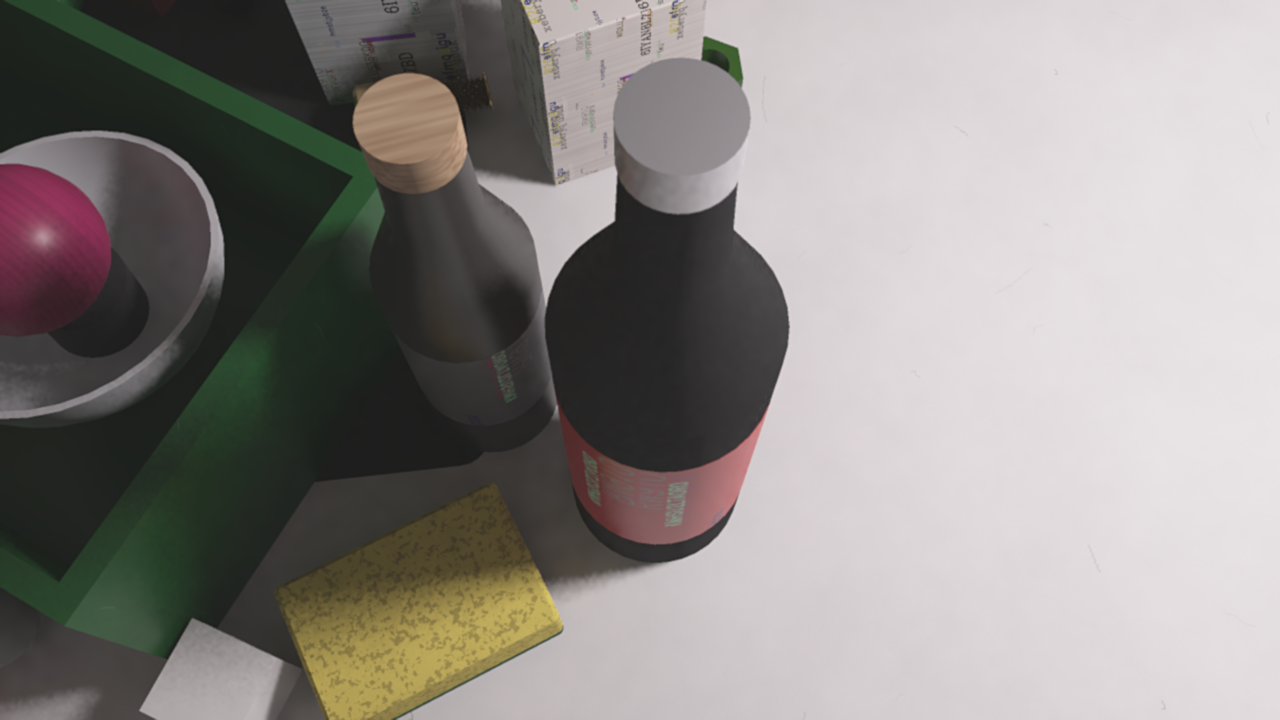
The actual distance between the surface at x=399, y=117 and the surface at x=63, y=42 is close to 24.2 cm.
The bottle near x=454, y=270 is at a depth of 38.3 cm.
Measured from the camera, the sponge near x=418, y=610 is 47.3 cm away.
Seen from the camera, the surface at x=1170, y=643 lies at a depth of 50.9 cm.
The actual distance between the bottle near x=454, y=270 and the cube near x=220, y=680 is close to 20.5 cm.
